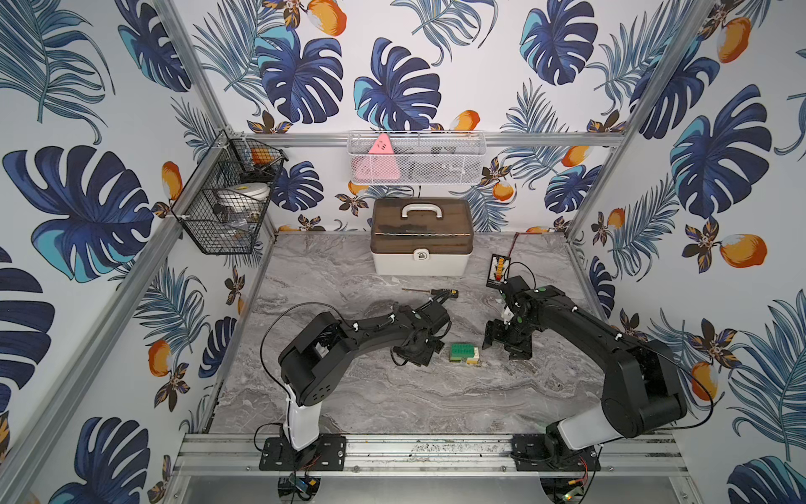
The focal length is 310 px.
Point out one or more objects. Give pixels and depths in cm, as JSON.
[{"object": "pink triangle sign", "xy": [380, 160], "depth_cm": 94.6}, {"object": "black wire basket", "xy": [223, 208], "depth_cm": 95.6}, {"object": "white object in basket", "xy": [251, 193], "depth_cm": 81.6}, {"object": "brown lid storage box", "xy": [409, 237], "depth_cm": 94.5}, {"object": "white wire shelf basket", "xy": [419, 158], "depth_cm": 95.4}]
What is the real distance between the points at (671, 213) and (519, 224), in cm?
49.7
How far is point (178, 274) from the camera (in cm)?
76.3
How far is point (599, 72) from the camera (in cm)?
81.9
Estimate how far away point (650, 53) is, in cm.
79.0
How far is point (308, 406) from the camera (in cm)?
50.1
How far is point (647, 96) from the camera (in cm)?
84.7
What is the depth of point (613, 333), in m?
0.51
